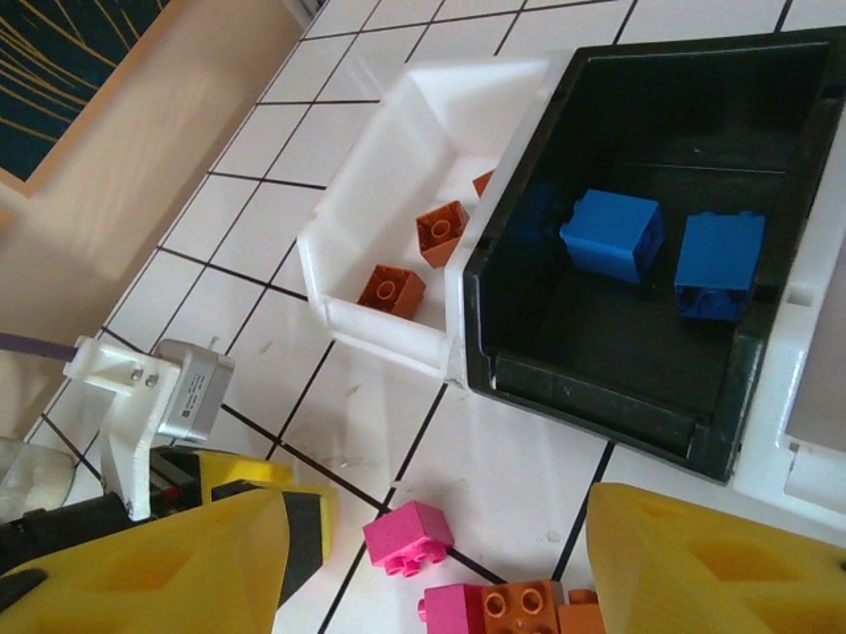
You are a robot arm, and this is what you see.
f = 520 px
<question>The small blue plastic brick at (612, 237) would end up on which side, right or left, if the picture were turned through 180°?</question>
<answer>left</answer>
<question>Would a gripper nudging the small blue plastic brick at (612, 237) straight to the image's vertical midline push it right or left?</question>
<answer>left</answer>
